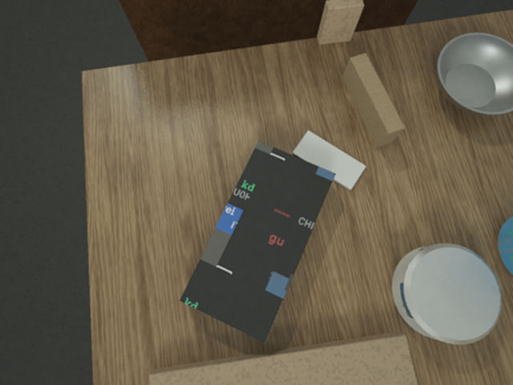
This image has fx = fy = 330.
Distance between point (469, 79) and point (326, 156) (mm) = 191
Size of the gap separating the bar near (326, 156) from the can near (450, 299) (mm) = 83
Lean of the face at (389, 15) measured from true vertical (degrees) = 0
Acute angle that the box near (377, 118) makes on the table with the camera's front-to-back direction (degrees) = 20
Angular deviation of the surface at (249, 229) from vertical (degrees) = 90
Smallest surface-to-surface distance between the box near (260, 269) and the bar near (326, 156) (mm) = 5
